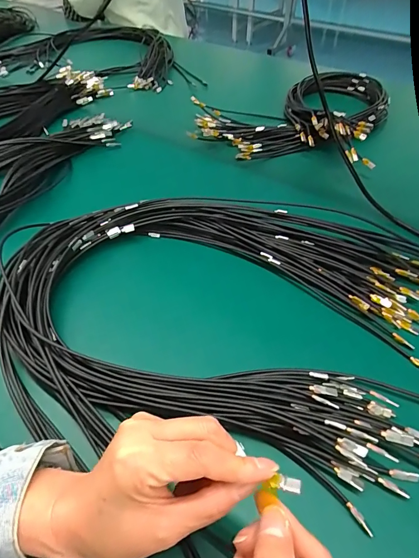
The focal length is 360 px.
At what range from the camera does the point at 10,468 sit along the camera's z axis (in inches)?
9.25

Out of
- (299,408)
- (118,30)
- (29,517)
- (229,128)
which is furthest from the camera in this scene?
(118,30)

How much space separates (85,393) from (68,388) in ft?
0.059

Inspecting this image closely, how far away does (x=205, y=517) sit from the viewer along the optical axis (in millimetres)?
194

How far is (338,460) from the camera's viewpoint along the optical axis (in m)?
0.300

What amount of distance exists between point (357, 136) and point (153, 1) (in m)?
1.254

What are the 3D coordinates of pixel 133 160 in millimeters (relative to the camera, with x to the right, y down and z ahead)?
(-150, -234, 707)

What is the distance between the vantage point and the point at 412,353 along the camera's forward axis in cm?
37.7

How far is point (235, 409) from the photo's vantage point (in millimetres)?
321

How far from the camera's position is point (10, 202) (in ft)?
1.680

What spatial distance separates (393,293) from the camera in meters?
0.412

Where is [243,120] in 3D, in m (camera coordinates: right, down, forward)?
(0.073, -0.345, 0.783)

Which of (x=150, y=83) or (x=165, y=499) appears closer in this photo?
(x=165, y=499)

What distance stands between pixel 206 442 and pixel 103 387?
169 millimetres

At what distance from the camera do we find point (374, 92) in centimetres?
82.2

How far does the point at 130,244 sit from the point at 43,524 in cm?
34.6

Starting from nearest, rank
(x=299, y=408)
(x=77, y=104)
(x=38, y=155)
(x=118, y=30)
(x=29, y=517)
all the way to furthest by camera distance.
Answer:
(x=29, y=517) < (x=299, y=408) < (x=38, y=155) < (x=77, y=104) < (x=118, y=30)

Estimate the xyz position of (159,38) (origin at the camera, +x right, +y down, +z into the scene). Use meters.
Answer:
(-0.146, -0.699, 1.043)

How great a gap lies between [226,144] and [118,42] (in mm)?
799

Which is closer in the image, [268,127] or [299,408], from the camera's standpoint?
[299,408]

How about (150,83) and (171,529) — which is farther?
(150,83)

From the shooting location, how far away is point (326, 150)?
667 mm

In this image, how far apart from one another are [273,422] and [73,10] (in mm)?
1690
